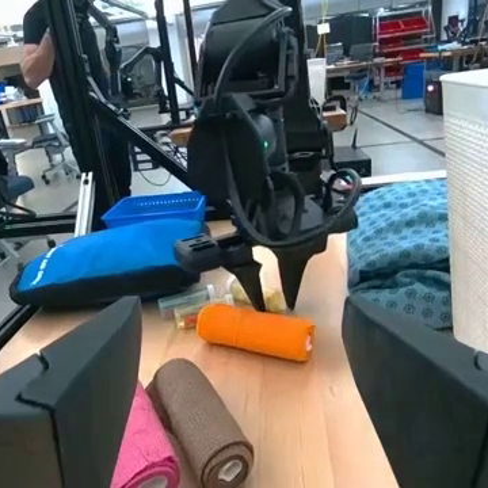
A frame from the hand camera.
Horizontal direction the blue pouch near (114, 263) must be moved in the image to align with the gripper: right.
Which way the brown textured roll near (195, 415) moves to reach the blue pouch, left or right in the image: left.
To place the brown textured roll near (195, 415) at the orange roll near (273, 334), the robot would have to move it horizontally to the right in the image.
